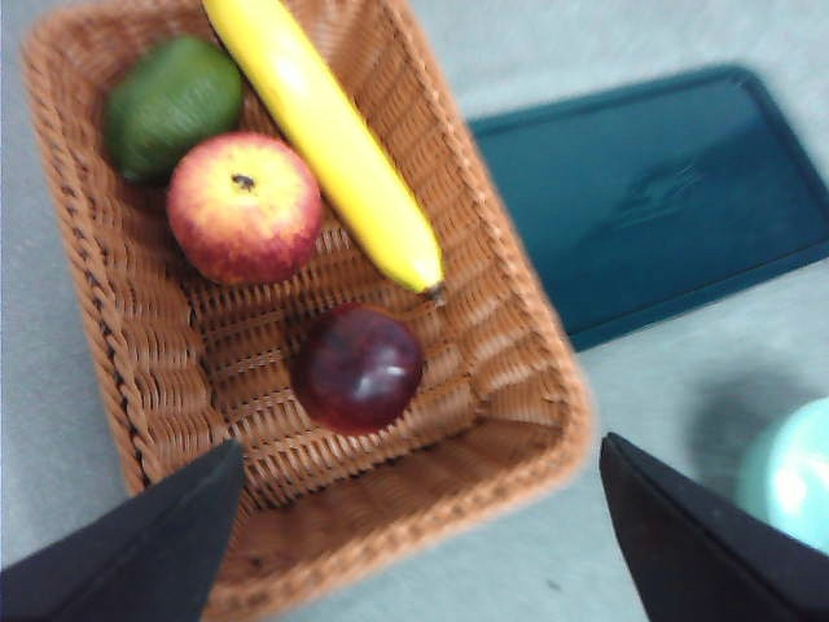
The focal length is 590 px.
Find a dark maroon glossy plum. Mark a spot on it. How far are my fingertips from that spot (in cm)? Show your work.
Where the fingertips would meet: pixel (429, 453), depth: about 12.3 cm
Dark maroon glossy plum: pixel (358, 369), depth: about 24.9 cm
Ahead = object depth - fingertip depth = 24.9 - 12.3 = 12.6 cm
Right of the fingertips: about -2.9 cm
Down from the fingertips: about -0.5 cm
Total distance = sqrt(ahead^2 + right^2 + down^2) = sqrt(12.6^2 + (-2.9)^2 + (-0.5)^2) = 12.9 cm
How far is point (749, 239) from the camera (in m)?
0.400
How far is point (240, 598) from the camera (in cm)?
21.9
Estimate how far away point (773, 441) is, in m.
0.318
